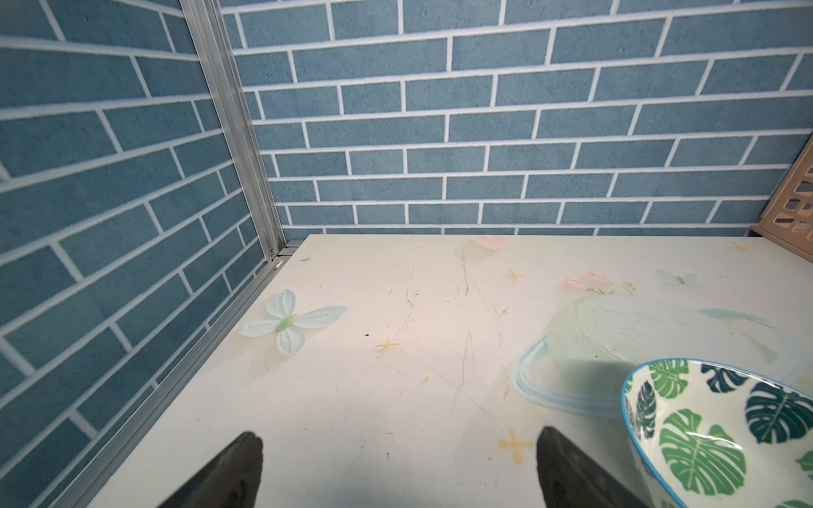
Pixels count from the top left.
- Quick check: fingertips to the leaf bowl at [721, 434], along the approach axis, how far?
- The leaf bowl at [721, 434] is 6.2 cm ahead.
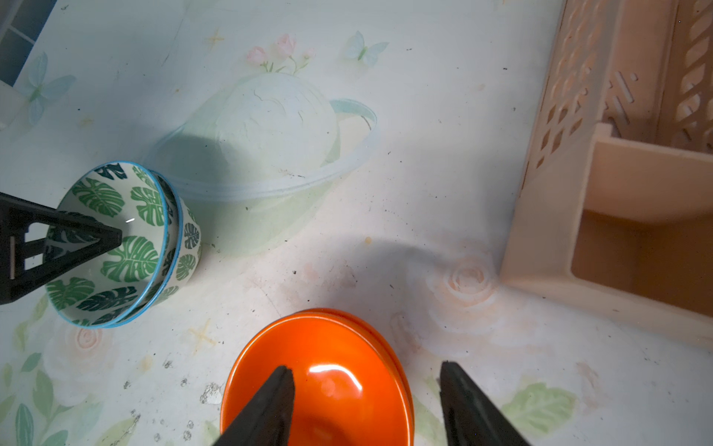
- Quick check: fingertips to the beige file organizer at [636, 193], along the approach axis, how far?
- The beige file organizer at [636, 193] is 7.3 cm ahead.
